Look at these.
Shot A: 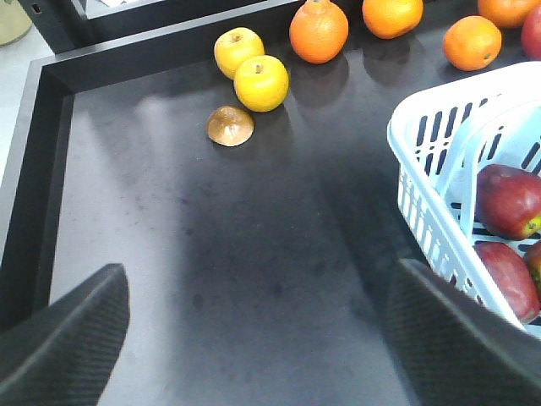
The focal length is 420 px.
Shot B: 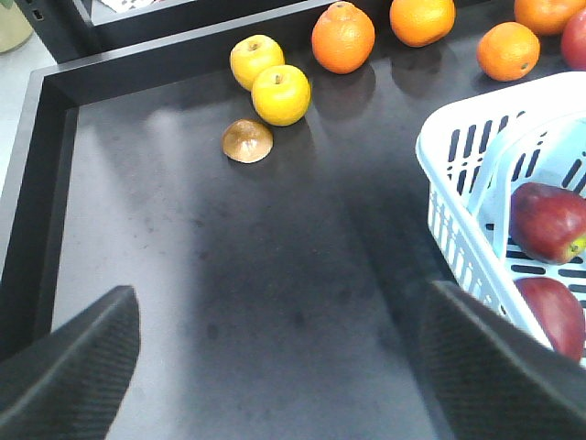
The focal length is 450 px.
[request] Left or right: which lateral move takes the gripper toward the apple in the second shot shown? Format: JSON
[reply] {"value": "right"}
